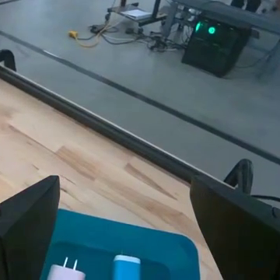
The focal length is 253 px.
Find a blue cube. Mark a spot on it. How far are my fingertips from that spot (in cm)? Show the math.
Where the fingertips would meet: pixel (127, 184), depth ≈ 10.9 cm
Blue cube: pixel (126, 267), depth ≈ 29.7 cm
Forward = object depth − fingertip depth = 29.7 − 10.9 = 18.8 cm
Right of the fingertips ≈ 1.7 cm
Down from the fingertips ≈ 13.0 cm
Straight-line distance = √(forward² + right² + down²) = √(18.8² + 1.7² + 13.0²) = 22.9 cm
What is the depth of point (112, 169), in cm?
44.8
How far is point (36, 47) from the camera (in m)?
2.54
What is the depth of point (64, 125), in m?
0.51
